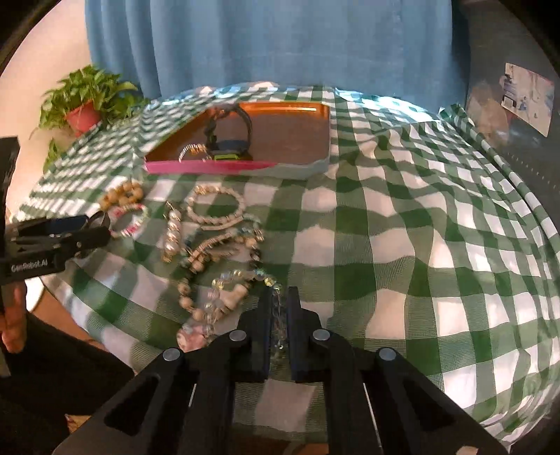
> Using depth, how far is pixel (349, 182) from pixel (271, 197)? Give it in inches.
3.2 inches
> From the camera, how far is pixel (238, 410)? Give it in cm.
8.5 centimetres
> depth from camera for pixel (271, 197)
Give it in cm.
19.1 centimetres
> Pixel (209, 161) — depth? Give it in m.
0.217 metres
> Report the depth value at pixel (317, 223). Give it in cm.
16.8 centimetres
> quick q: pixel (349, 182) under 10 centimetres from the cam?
no
